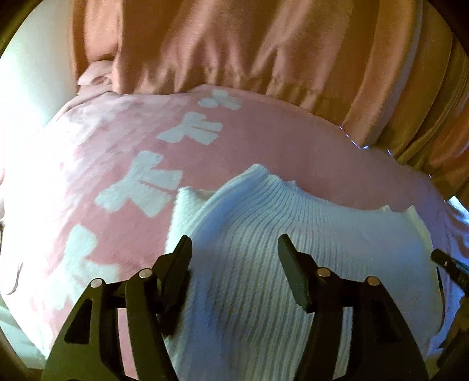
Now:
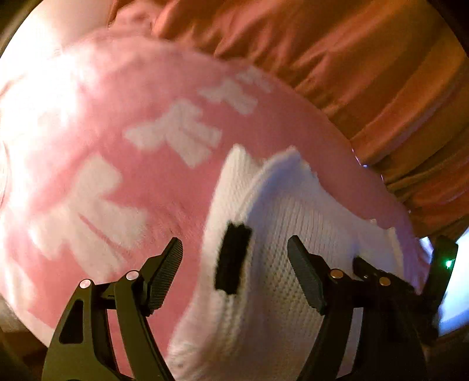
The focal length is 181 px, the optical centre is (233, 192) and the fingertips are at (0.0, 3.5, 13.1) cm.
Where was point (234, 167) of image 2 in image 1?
[180, 210]
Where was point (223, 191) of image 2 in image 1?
[174, 234]
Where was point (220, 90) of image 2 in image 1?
[182, 127]
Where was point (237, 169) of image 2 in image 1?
[182, 211]
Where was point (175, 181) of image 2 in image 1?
[138, 233]
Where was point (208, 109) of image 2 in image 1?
[168, 152]
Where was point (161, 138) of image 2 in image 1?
[124, 196]
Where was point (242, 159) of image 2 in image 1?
[186, 202]
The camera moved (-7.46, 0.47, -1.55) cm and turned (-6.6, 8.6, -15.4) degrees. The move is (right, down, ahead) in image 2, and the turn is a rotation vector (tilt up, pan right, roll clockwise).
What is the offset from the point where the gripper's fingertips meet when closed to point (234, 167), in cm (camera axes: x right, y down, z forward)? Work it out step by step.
Same point in image 1: (180, 210)
Lens distortion: small
Without the rotation = (180, 210) rotated by (6.6, -8.6, 15.4) degrees = (149, 170)
Shift in x = 149 - 234 = -85 px
Pixels from centre = 149 - 233 = -84 px
Depth = (focal length × move right - pixels from centre × move ahead) / shift = (181 × (-7.46) - (-84) × (-1.55)) / (-85) = (-1350.26 - 130.2) / (-85) = -1480.46 / (-85) = 17.4 cm
Right of the camera = (x - centre x) × depth / focal length = (234 - 233) × 17.4 / 181 = 0.1 cm
Down from the camera = (y - centre y) × depth / focal length = (167 - 192) × 17.4 / 181 = -2.4 cm
Offset = (right, down, depth) - fingertips = (0.1, -2.4, 17.4) - (0.0, 3.5, 13.1) = (0.1, -5.9, 4.3) cm
Between the fingers? no
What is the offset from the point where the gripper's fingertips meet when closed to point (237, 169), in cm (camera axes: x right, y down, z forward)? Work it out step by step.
Same point in image 1: (182, 211)
Lens distortion: small
Without the rotation = (182, 211) rotated by (6.6, -8.6, 15.4) degrees = (151, 172)
Shift in x = 151 - 237 = -86 px
Pixels from centre = 151 - 233 = -82 px
Depth = (focal length × move right - pixels from centre × move ahead) / shift = (181 × (-7.46) - (-82) × (-1.55)) / (-86) = (-1350.26 - 127.1) / (-86) = -1477.36 / (-86) = 17.2 cm
Right of the camera = (x - centre x) × depth / focal length = (237 - 233) × 17.2 / 181 = 0.4 cm
Down from the camera = (y - centre y) × depth / focal length = (169 - 192) × 17.2 / 181 = -2.2 cm
Offset = (right, down, depth) - fingertips = (0.4, -2.2, 17.2) - (0.0, 3.5, 13.1) = (0.4, -5.7, 4.1) cm
Between the fingers? no
